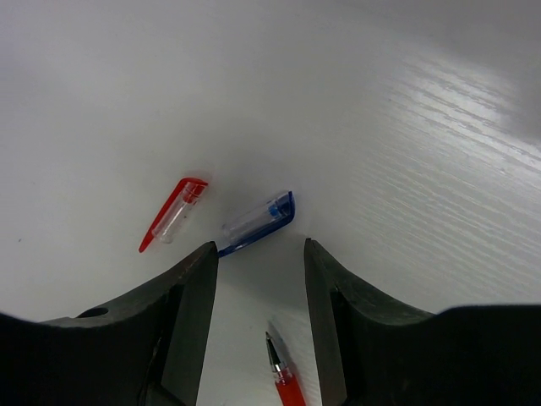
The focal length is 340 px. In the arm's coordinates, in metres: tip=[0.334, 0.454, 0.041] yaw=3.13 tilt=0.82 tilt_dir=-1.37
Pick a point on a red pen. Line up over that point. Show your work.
Red pen: at (286, 382)
Going straight down, the gripper lands at: (263, 246)
Offset right in the picture: about 0.011 m
Offset up in the picture: about -0.065 m
Picture right, in the arm's axes = (cos(yaw), sin(yaw)) = (cos(3.13), sin(3.13)) = (-1.000, 0.012)
Picture up, in the arm's axes = (-sin(yaw), cos(yaw)) = (-0.012, -1.000)
Move = offset right * picture right + offset up * picture up = 0.011 * (-1.000, 0.012) + (-0.065) * (-0.012, -1.000) = (-0.010, 0.065) m
Target = tip + move = (0.334, 0.454) + (-0.010, 0.065) = (0.324, 0.519) m
Length of the move = sqrt((-0.010)^2 + 0.065^2) = 0.066 m
Already lined up (within 0.02 m)? 0.066 >= 0.02, so no
